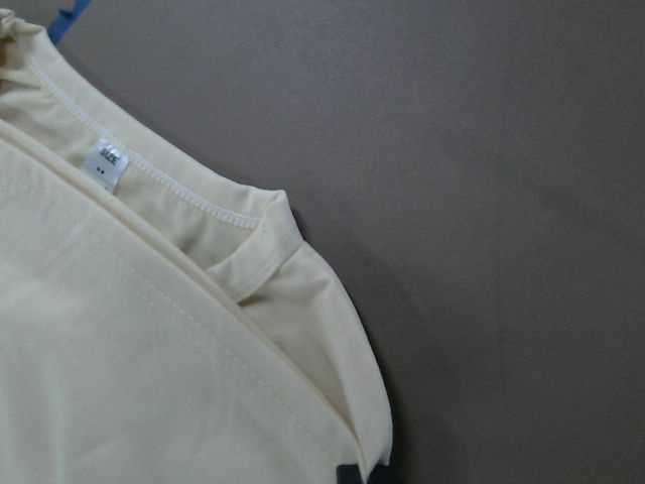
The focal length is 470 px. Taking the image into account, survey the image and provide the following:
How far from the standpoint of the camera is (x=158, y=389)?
181 millimetres

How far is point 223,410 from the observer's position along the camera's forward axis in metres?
0.173

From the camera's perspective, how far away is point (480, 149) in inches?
6.41

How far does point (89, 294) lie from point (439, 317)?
5.56 inches

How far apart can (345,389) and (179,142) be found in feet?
0.387

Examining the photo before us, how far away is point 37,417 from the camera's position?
191mm

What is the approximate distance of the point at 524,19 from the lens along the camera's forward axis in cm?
16.3

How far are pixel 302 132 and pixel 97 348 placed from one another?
120 mm

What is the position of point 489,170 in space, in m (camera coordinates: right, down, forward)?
(0.057, -0.024, 0.161)

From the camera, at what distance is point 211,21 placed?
7.72 inches

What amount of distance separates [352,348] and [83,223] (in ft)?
0.400

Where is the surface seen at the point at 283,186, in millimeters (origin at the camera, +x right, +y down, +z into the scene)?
(-15, -21, 180)

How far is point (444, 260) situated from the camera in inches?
6.37

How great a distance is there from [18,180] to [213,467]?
148 mm

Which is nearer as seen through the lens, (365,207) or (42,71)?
(365,207)

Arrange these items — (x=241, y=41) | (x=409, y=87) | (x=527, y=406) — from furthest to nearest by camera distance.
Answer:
(x=241, y=41), (x=409, y=87), (x=527, y=406)

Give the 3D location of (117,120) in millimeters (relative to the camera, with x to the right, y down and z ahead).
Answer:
(-87, -51, 197)

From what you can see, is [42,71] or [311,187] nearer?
[311,187]

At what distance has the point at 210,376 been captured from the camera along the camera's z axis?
0.176m

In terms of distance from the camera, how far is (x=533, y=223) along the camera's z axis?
156 millimetres

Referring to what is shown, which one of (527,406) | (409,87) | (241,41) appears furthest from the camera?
(241,41)

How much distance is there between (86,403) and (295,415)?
8.7 cm

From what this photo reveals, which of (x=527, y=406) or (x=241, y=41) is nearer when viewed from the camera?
(x=527, y=406)
